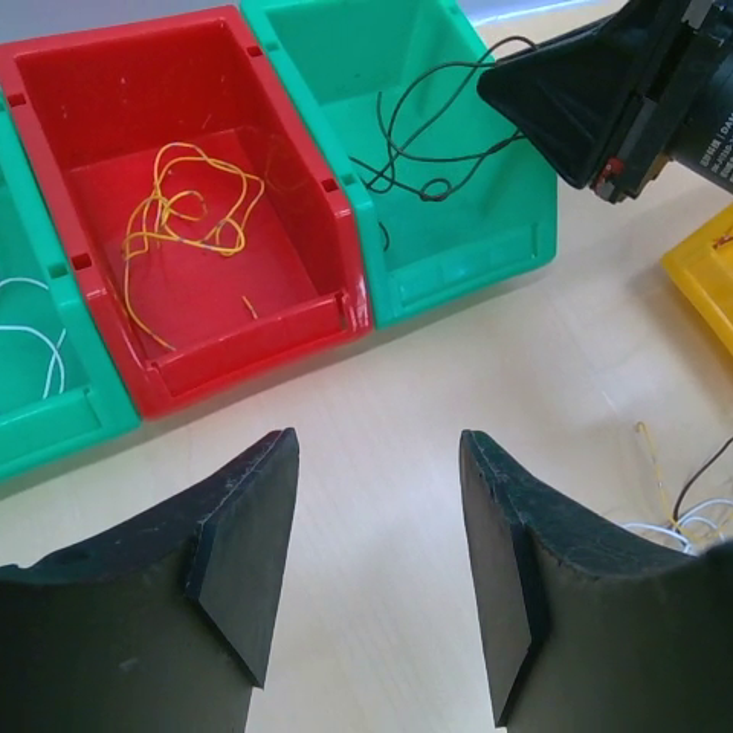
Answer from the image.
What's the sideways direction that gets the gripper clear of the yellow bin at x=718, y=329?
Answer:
left
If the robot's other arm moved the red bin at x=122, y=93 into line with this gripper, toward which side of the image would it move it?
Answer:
right
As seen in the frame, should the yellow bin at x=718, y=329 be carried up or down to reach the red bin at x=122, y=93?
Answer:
up
